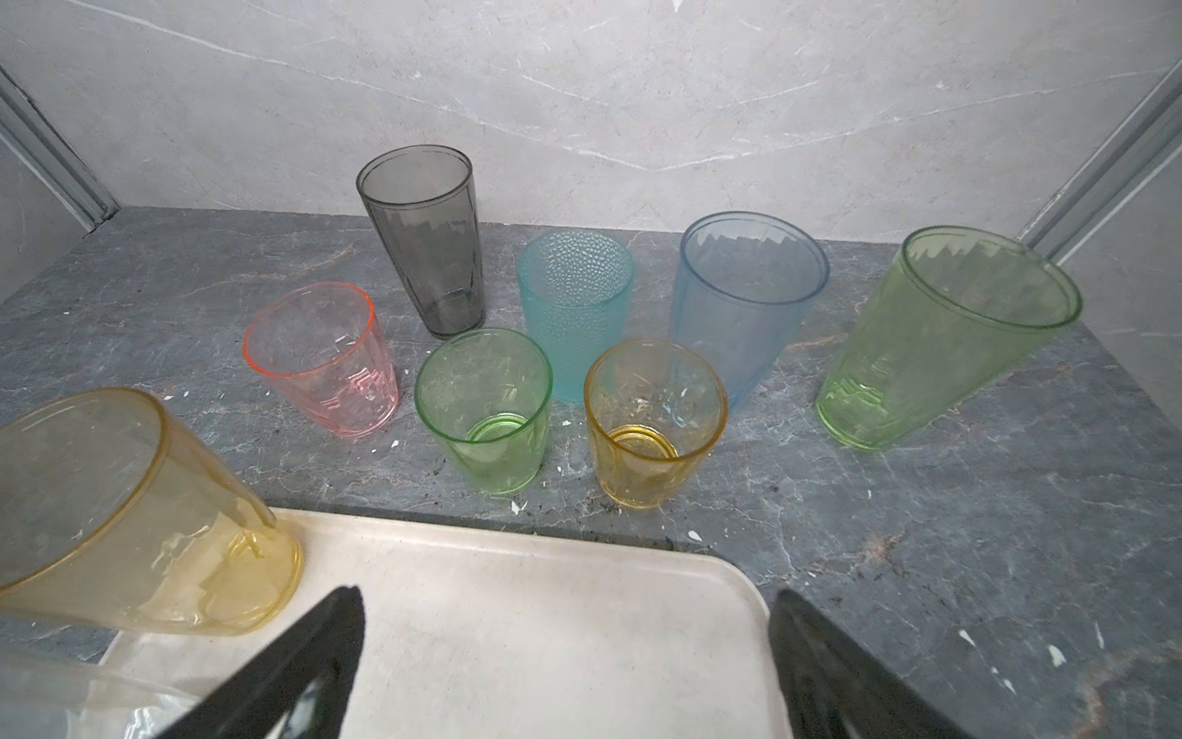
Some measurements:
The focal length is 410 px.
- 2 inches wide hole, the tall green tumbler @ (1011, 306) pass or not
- No
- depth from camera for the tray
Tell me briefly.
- The tray sits 9.8 inches from the camera.
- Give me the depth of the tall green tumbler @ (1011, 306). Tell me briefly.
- The z-distance from the camera to the tall green tumbler @ (1011, 306) is 9.6 inches.
